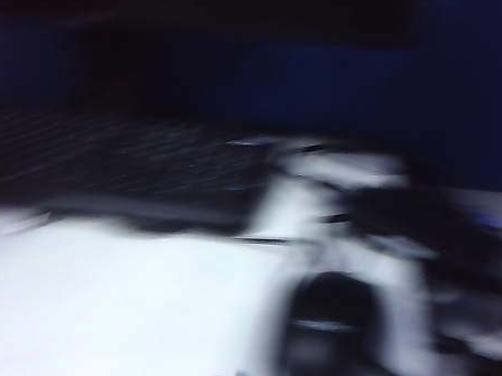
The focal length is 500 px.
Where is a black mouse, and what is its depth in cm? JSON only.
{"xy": [333, 324], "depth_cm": 26.8}
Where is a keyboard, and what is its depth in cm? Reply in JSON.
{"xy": [164, 175], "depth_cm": 45.2}
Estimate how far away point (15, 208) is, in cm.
42.5
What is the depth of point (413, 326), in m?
0.323
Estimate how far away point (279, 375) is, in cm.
25.9
